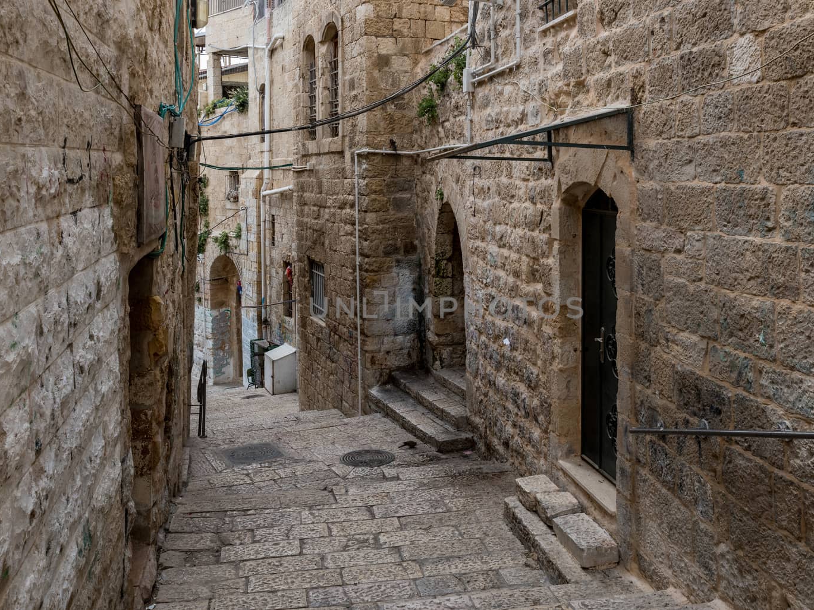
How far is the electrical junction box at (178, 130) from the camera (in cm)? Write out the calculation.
Opposite edges: (178, 116), (176, 149)
Real size ≈ 23.3 cm
Size in pixels = √((178 − 176)² + (149 − 116)²) = 33 px
Focal length ≈ 860 px
Depth = focal length × real size / size in pixels = 860 × 23.3 / 33 = 607.2 cm
